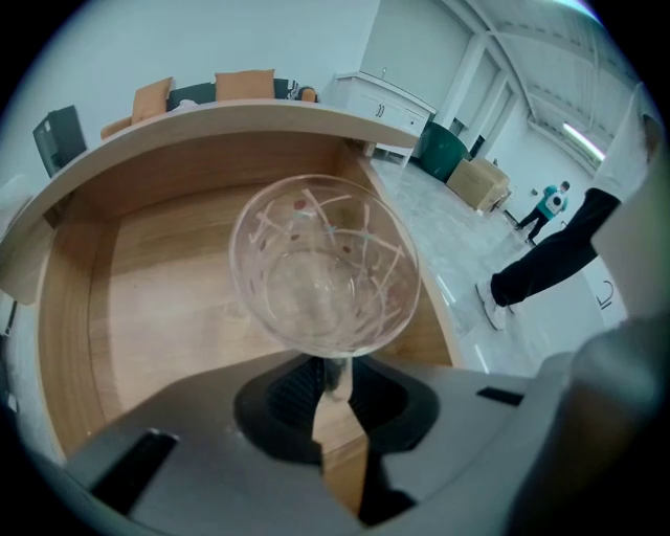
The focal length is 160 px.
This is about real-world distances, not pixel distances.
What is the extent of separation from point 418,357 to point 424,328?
0.03 m

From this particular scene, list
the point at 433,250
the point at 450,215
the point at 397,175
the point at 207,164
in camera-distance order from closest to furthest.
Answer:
the point at 207,164 → the point at 433,250 → the point at 450,215 → the point at 397,175

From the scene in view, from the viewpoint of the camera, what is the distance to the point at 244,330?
0.11 m

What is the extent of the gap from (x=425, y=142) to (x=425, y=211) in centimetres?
166.4

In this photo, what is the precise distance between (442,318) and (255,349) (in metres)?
0.14

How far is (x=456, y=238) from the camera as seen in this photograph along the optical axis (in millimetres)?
983

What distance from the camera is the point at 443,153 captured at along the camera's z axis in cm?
161.1

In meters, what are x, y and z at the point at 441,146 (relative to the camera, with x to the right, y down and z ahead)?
(1.446, -1.649, 1.558)

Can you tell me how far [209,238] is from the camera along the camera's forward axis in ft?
0.43

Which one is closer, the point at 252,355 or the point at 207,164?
the point at 252,355

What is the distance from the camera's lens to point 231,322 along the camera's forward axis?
0.11 metres

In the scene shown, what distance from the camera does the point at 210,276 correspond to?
0.392 feet

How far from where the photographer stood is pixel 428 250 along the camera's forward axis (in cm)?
78.7

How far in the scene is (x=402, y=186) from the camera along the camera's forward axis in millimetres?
1269

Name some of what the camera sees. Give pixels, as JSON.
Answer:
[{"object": "open wooden drawer", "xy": [148, 305]}, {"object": "clear stemmed glass", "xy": [326, 275]}]

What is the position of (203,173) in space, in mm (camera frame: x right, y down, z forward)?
(-145, -107, 131)

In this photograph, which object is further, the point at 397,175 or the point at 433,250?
the point at 397,175

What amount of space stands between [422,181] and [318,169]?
1974 mm
